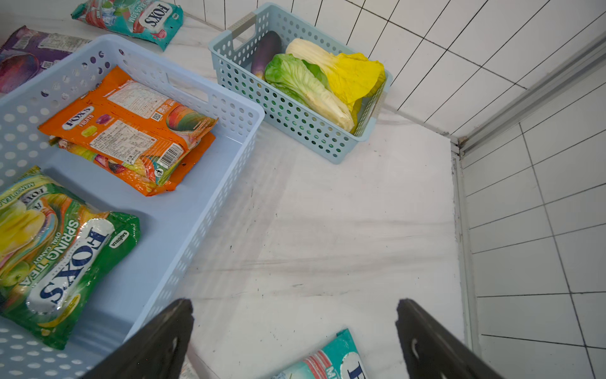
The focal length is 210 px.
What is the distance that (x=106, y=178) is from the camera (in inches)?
11.76

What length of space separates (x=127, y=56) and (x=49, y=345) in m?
0.347

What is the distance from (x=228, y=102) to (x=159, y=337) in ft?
0.994

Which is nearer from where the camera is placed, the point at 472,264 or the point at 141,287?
the point at 141,287

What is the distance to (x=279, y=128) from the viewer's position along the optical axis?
40.3cm

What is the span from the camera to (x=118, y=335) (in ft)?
0.764

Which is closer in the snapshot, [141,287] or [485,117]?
[141,287]

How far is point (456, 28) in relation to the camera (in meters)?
0.386

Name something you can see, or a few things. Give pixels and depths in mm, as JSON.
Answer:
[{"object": "teal bag", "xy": [328, 361], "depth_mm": 254}, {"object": "periwinkle basket", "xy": [210, 210], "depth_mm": 244}]

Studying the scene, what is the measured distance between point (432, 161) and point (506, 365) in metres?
0.346

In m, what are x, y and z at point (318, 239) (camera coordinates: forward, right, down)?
(0.336, 0.037, 0.073)

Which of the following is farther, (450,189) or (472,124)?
(472,124)

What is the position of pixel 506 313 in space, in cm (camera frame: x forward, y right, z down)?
(35.6, 35.7, 19.4)

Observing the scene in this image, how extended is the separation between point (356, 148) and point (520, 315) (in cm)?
36.6

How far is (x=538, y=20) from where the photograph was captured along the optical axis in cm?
34.6

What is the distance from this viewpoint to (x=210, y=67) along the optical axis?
0.441m

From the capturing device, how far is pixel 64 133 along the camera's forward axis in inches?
10.57

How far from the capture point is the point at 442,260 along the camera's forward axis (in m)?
0.373
